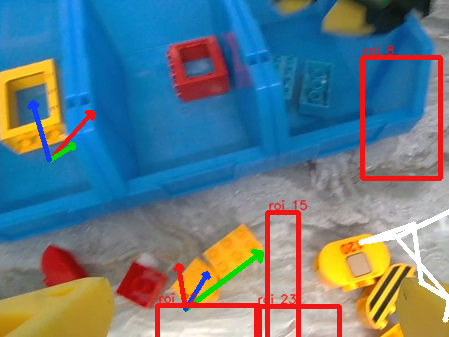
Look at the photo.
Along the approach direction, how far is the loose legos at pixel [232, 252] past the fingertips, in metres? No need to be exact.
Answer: 0.17 m.
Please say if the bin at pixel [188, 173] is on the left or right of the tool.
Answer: Left.
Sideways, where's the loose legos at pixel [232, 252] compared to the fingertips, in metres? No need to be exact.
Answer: Left by 0.02 m.
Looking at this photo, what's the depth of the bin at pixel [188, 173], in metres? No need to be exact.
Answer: 0.29 m.
